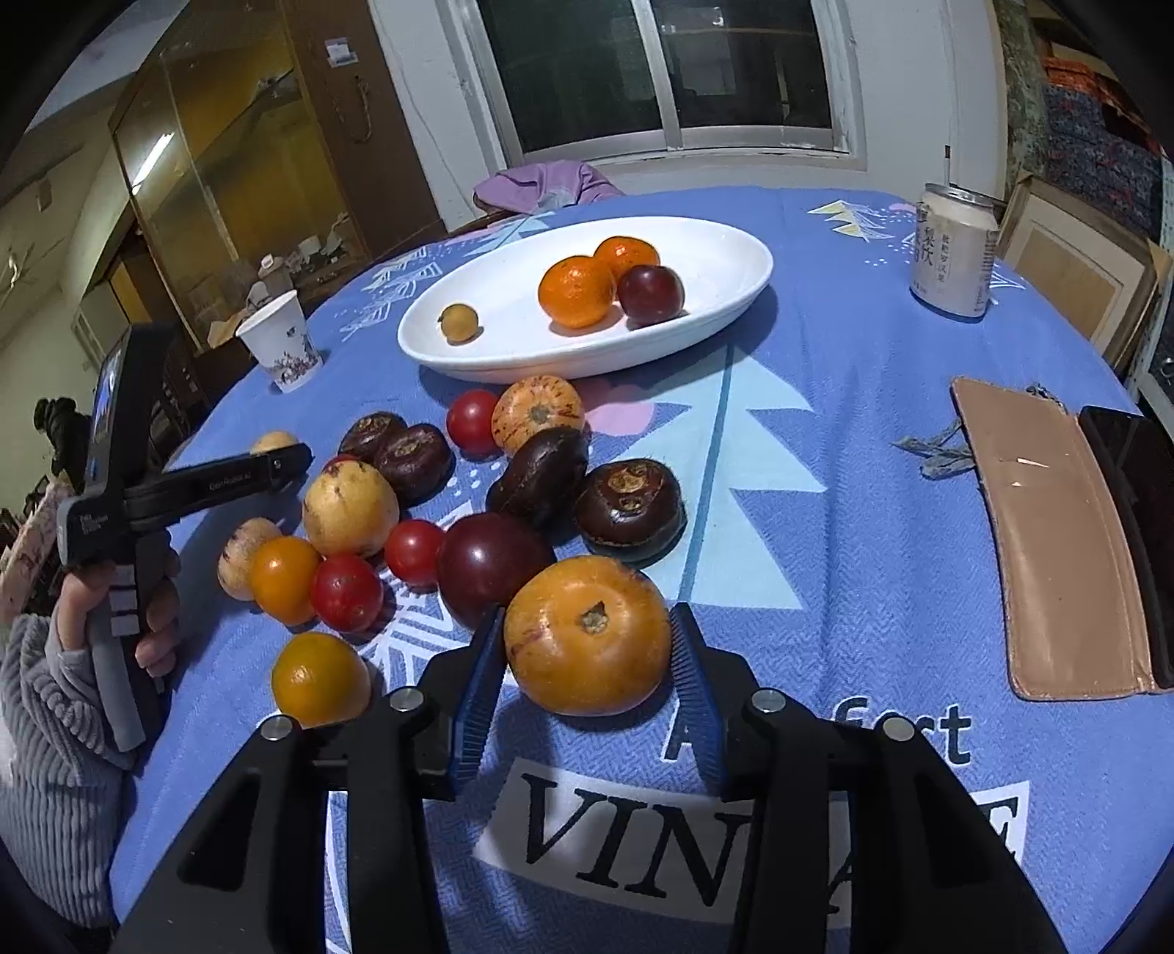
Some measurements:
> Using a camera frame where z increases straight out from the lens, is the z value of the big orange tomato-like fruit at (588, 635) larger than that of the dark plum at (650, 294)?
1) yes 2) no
2
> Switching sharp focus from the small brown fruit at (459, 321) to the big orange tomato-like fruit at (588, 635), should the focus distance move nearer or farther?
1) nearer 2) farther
1
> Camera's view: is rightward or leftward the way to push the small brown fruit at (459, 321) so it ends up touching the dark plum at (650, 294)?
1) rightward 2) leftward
1
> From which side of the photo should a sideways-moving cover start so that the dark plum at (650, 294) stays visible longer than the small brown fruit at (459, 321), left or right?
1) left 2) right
1
